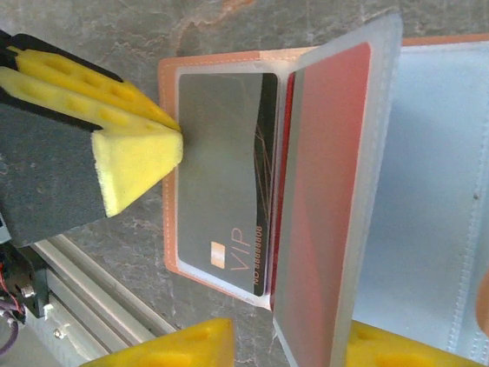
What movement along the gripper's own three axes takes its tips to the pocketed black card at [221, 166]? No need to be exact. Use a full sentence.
For the jaws to reach the pocketed black card at [221, 166], they need to travel 25 millimetres left, 25 millimetres up and 66 millimetres forward.

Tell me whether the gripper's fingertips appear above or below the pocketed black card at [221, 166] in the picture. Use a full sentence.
In the picture, the gripper's fingertips are below the pocketed black card at [221, 166].

